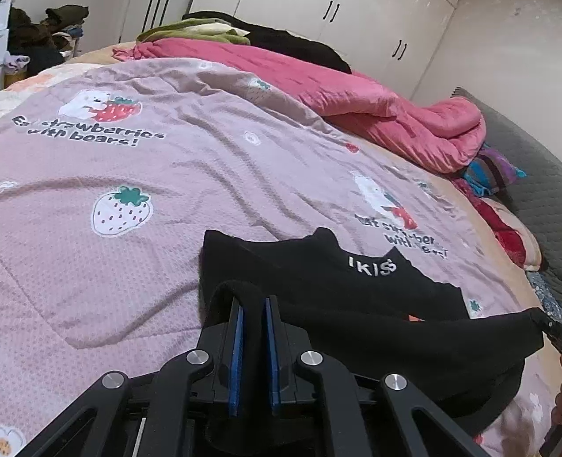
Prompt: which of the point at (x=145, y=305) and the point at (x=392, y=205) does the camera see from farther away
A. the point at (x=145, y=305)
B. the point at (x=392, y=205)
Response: B

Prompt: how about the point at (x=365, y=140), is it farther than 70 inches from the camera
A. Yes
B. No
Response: B

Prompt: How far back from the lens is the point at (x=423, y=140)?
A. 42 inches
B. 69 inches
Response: A

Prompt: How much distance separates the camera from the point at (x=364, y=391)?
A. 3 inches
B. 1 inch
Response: A

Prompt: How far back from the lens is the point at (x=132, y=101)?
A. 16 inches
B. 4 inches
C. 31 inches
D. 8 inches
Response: A

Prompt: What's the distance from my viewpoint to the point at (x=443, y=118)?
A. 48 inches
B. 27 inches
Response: A

